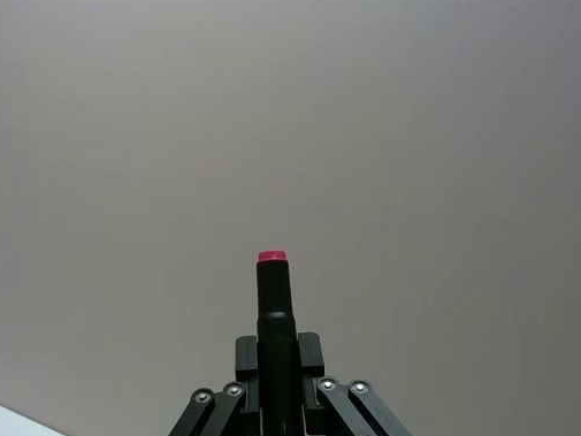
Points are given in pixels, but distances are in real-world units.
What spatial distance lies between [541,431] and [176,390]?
1.115 ft

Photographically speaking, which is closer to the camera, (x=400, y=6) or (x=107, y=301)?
(x=400, y=6)

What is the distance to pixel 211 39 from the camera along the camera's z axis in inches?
16.94

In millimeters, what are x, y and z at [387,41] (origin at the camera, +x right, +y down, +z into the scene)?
(80, -146, 379)

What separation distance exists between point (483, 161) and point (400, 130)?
0.227 ft

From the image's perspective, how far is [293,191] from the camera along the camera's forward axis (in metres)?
0.419

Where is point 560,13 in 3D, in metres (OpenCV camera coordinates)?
(0.195, -0.148, 0.334)

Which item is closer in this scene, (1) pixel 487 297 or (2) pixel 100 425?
(1) pixel 487 297

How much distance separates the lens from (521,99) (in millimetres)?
349

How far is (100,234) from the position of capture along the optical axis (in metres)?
0.490

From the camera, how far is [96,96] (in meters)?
0.474

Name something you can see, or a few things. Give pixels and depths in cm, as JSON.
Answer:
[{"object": "pen", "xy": [274, 304], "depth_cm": 15.6}]

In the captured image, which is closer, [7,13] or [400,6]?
[400,6]

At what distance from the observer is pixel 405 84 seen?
377 millimetres

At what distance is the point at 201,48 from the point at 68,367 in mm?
396

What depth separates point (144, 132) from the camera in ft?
1.517

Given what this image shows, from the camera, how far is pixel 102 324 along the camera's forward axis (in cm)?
50.2

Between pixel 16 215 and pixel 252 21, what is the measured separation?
359mm
